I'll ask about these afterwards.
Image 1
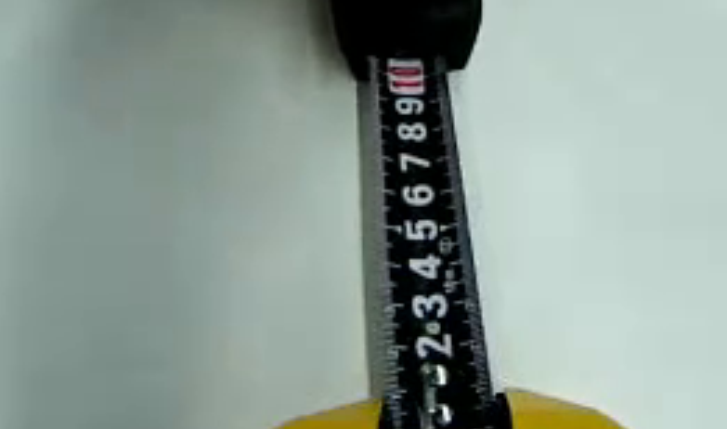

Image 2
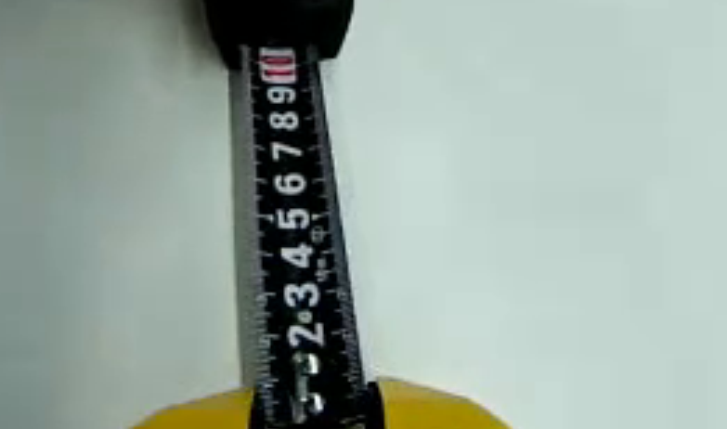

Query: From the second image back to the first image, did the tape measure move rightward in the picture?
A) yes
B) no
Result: A
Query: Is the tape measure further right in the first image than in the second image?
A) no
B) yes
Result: B
